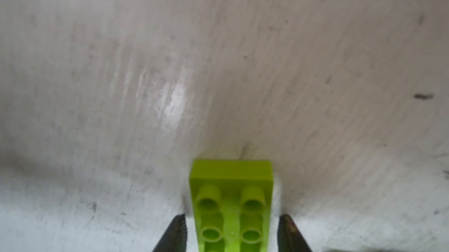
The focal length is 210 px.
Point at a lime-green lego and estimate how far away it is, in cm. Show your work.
Position in the image: (231, 185)
Edges: (195, 221), (269, 223)
Size in the image = sqrt((269 - 195)**2 + (223 - 221)**2) = 74 px
True size ~ 3.1 cm
Depth = focal length * true size / size in the image = 210 * 3.1 / 74 = 8.8 cm
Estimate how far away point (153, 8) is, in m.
0.061
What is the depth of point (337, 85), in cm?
7.2
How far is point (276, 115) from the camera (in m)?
0.077
